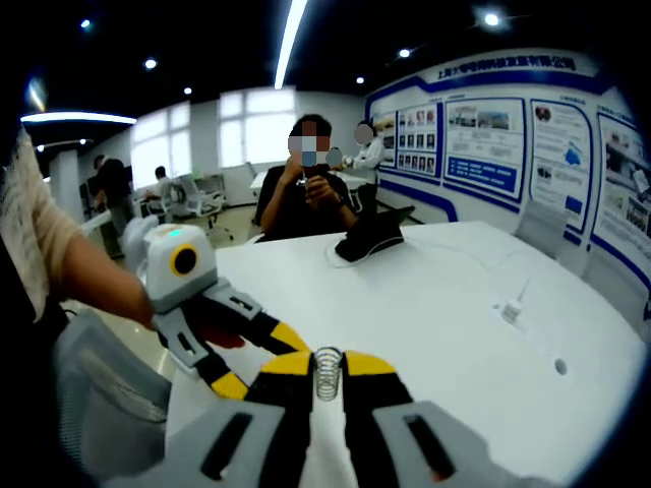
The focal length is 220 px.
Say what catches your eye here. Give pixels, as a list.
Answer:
- spring (328, 373)

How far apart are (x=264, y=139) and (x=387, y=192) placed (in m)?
2.710

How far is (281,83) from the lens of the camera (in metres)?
3.241

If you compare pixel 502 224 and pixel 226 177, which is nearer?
pixel 502 224

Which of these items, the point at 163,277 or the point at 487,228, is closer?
the point at 163,277

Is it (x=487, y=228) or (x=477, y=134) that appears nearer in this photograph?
(x=487, y=228)

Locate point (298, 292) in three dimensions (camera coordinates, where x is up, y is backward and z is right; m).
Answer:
(-0.081, -0.419, -0.061)

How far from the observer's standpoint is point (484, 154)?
167.2cm

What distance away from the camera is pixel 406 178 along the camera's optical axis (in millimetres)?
3214

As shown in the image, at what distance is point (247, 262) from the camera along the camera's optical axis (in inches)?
20.88

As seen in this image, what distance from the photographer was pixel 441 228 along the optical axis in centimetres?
76.5

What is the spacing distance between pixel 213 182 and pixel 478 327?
476.0 cm

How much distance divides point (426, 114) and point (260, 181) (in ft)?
8.066

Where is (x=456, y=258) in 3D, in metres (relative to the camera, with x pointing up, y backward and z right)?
(-0.020, -0.537, 0.365)

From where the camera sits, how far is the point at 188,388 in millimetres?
200

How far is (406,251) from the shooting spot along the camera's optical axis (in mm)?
583

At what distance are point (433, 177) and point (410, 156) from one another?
2.127 ft

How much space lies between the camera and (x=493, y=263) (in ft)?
1.648
